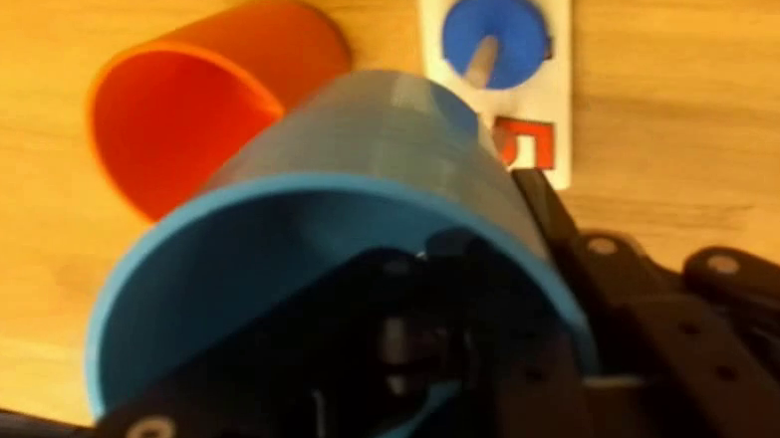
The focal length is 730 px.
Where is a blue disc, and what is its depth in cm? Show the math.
Location: (496, 21)
Endpoints: (457, 0), (532, 75)
Size in pixels = √((532 - 457)² + (75 - 0)²) = 106 px
Physical size ≈ 3.8 cm
Distance = focal length · physical size / size in pixels = 730 · 3.8 / 106 = 26.2 cm
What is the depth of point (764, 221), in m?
0.28
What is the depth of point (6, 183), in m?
0.39
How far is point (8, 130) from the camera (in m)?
0.37
